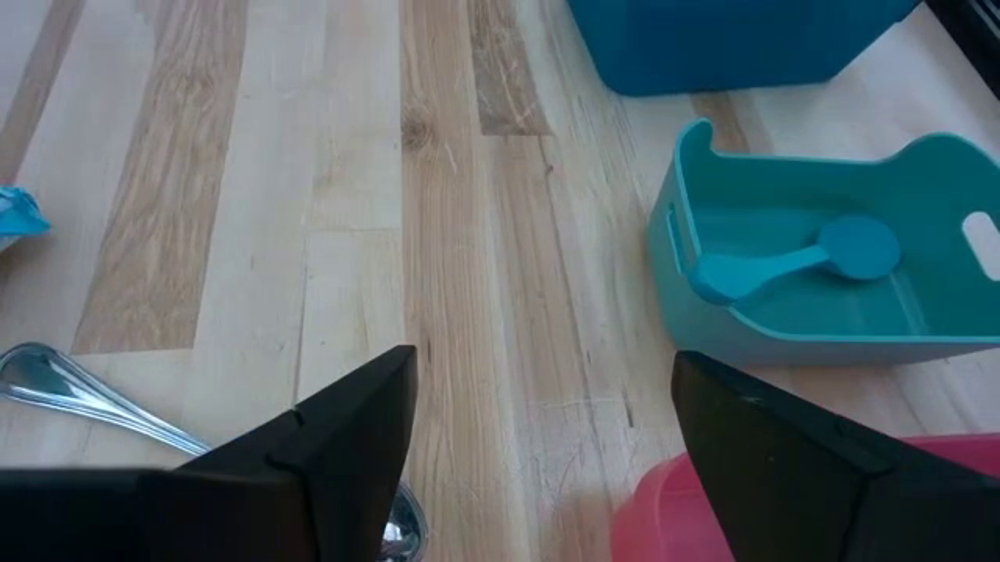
### A sideways reach starts at the silver spoon at (47, 381) and ends at the scoop at (855, 248). Which image direction is that, right or left?
right

### Turn this picture upside down. Is the scoop at (855, 248) then on the left or right of the silver spoon at (47, 381)?
left

